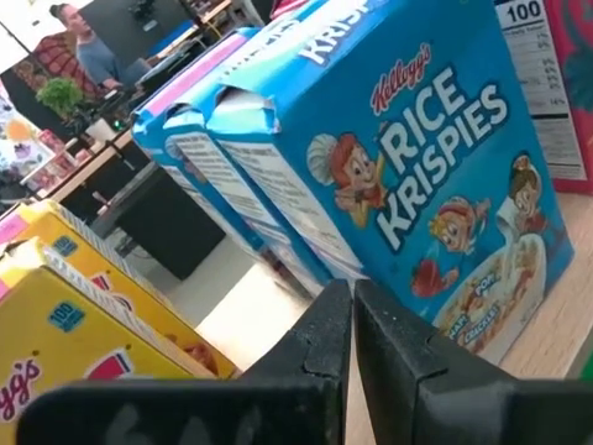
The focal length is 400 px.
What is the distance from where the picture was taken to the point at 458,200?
0.110 metres

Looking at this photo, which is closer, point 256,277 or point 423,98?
point 423,98

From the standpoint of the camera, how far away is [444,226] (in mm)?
109

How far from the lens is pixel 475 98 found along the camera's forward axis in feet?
0.351

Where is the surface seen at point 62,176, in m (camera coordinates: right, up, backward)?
(-1.434, 0.284, -2.513)

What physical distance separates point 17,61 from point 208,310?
275.2cm

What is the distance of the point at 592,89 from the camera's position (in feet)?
0.476

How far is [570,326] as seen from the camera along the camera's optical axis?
0.135m

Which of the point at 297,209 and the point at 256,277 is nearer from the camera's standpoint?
the point at 297,209

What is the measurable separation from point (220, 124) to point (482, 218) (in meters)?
0.080

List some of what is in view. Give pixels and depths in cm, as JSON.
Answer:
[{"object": "blue box", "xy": [435, 186], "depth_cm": 10.4}]

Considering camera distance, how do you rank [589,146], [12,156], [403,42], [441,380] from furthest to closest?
[12,156] > [589,146] > [403,42] > [441,380]

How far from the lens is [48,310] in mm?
108

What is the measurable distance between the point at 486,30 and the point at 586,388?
102mm

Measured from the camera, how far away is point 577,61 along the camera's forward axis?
0.447ft

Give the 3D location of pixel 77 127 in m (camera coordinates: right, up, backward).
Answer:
(-1.372, 0.593, -2.566)

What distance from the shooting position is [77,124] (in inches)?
101.07

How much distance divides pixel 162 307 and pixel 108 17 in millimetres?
3103
